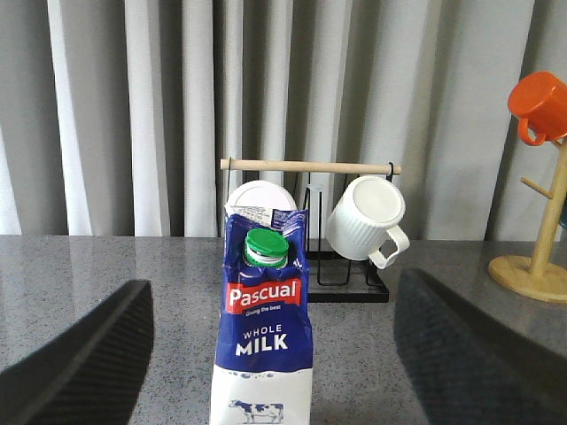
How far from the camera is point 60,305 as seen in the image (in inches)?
21.54

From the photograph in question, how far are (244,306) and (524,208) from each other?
28.26 inches

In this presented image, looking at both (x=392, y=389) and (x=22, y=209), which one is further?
(x=22, y=209)

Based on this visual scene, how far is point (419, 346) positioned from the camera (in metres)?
0.105

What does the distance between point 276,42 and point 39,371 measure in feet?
2.120

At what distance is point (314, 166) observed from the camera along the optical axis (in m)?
0.587

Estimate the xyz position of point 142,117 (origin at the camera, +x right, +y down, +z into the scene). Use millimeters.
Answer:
(-222, -122, 689)

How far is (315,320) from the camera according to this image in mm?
548

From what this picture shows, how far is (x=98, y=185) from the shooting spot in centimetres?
72.1

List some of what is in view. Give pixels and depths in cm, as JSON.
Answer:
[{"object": "milk", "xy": [263, 332], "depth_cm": 29.4}]

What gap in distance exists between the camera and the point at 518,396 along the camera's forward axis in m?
0.065

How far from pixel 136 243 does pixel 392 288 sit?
1.356 ft

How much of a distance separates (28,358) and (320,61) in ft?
2.166

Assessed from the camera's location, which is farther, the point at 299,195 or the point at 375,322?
the point at 299,195

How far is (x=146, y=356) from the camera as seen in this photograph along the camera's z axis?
0.359 feet

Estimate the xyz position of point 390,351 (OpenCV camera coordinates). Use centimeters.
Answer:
(12.1, 17.8, 49.9)

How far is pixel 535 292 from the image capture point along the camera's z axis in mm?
634

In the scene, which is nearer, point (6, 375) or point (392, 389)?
point (6, 375)
